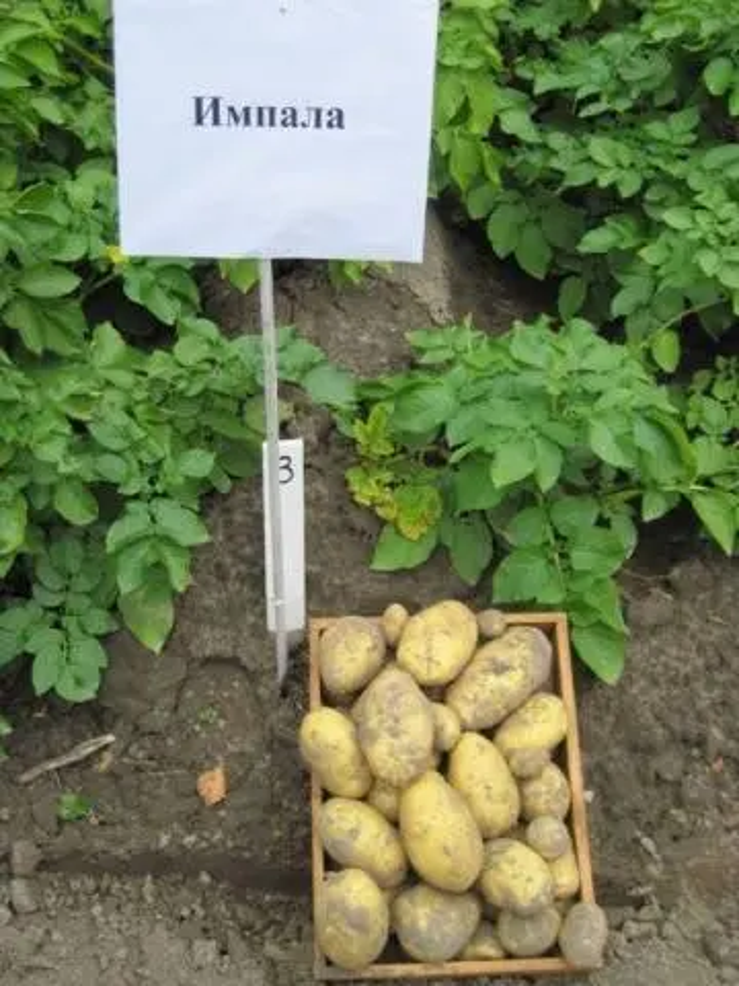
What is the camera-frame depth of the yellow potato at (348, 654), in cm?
221.5
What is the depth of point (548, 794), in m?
2.174
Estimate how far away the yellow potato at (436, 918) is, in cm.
205.3
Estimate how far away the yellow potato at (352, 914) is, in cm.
202.3
